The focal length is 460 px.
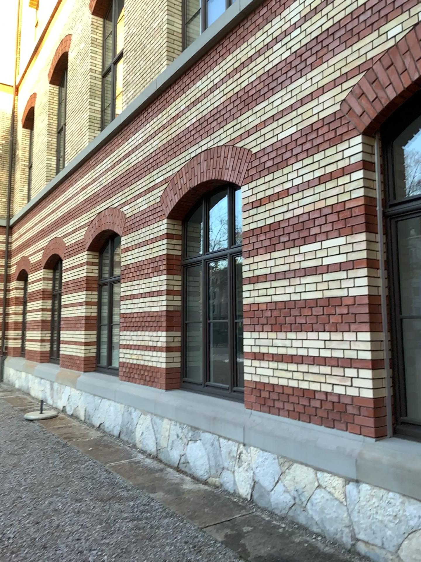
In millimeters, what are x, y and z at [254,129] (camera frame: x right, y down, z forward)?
(465, -1509, 4828)

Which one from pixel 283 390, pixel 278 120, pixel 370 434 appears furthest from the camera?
pixel 278 120

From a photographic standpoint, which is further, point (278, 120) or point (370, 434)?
point (278, 120)

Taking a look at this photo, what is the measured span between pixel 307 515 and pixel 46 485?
2.65m

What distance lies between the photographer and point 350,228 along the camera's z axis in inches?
148

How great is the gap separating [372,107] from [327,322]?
1736 millimetres

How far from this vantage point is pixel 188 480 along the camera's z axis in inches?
193

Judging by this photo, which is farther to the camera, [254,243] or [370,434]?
[254,243]

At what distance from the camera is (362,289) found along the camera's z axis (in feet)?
12.1

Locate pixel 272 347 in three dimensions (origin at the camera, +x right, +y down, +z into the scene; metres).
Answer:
(0.59, 0.68, 4.41)

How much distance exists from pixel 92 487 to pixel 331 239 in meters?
3.41

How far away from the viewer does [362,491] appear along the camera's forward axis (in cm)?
336

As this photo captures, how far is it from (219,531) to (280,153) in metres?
3.38

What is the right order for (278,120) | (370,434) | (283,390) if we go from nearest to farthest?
1. (370,434)
2. (283,390)
3. (278,120)

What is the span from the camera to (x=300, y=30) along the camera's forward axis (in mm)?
4367

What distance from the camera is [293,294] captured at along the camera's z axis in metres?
4.21

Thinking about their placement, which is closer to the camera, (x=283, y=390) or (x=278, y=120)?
(x=283, y=390)

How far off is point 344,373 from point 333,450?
23.5 inches

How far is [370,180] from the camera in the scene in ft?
12.3

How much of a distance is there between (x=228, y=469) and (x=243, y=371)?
985 millimetres

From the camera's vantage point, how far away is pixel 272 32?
4.68m

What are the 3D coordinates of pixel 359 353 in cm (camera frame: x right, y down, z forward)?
(118, 62, 365)

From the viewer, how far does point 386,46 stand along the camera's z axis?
354 centimetres
